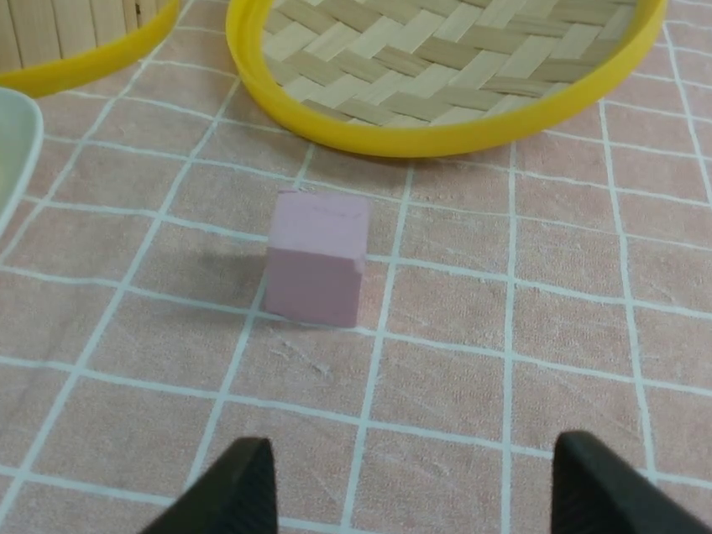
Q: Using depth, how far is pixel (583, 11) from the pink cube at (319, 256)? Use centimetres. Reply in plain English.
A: roughly 21.3 cm
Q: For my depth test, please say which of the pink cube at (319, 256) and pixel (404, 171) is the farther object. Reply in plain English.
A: My answer is pixel (404, 171).
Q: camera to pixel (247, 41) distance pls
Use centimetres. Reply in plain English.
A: About 41.0 cm.
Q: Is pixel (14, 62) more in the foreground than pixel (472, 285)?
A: No.
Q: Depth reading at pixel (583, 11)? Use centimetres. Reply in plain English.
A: The depth is 38.0 cm.
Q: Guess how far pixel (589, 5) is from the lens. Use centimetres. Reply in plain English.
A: Pixel (589, 5) sits about 38.1 cm away.
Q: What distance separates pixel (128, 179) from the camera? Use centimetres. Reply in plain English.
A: About 33.5 cm from the camera.
